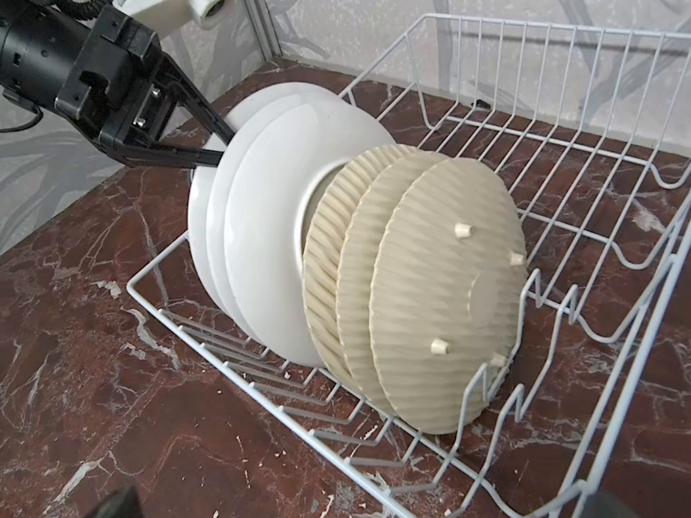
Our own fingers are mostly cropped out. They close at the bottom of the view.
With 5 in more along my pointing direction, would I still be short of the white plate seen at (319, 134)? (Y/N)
Y

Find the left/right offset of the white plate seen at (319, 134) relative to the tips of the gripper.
left: 3.0 cm

